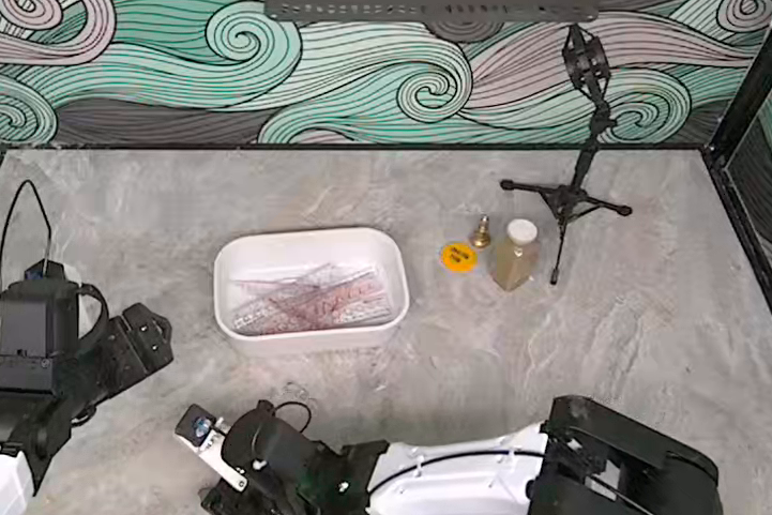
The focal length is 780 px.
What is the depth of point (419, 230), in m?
1.135
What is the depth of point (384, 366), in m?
0.993
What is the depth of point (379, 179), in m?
1.205
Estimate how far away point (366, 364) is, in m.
0.995
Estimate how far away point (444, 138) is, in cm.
124.7
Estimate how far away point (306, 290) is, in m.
1.042
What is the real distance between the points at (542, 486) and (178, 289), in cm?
65.2
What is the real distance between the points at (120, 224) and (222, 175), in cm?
17.2
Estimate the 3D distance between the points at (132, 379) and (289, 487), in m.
0.181
